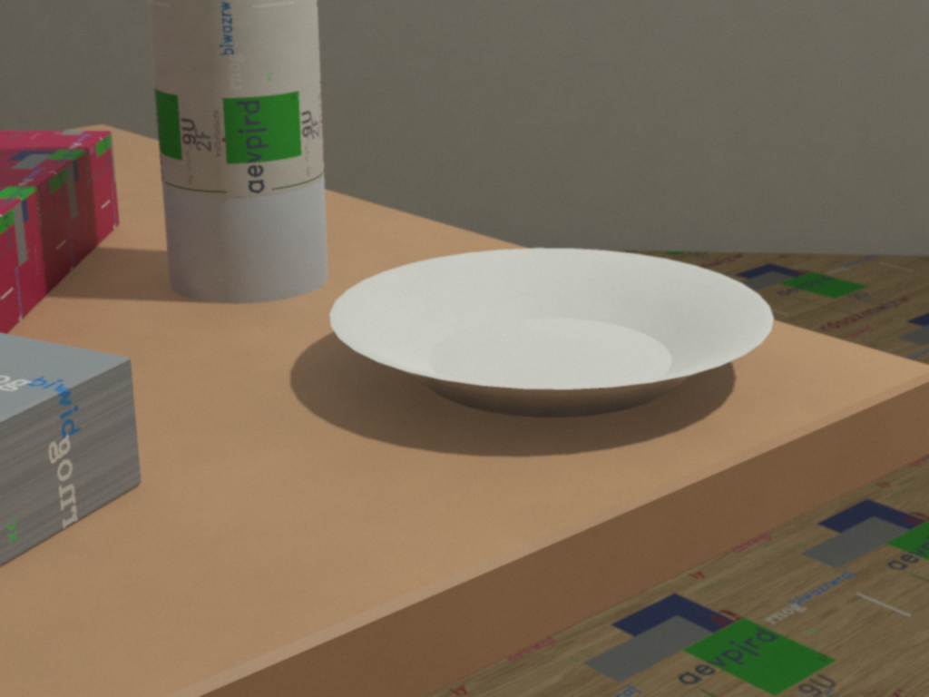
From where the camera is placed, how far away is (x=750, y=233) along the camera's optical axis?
3.297m

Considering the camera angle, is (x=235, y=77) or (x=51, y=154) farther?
(x=51, y=154)

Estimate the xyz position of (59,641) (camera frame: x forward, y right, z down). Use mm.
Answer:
(362, -91, 65)

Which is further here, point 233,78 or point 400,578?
point 233,78

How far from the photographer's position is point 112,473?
428mm

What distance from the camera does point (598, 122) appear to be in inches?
127.99

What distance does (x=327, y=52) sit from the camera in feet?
10.686

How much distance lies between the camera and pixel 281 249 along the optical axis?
587mm

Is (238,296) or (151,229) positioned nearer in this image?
(238,296)

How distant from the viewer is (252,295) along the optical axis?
1.930 ft

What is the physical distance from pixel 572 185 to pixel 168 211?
2742 millimetres

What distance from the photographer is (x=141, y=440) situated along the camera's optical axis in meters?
0.469

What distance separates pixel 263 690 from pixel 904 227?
3069 mm

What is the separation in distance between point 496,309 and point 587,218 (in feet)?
9.135

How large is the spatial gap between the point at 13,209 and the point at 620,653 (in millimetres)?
1359

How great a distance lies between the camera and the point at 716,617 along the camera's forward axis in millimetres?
1895

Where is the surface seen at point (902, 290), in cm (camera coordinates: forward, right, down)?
(306.0, 82.8, -10.9)
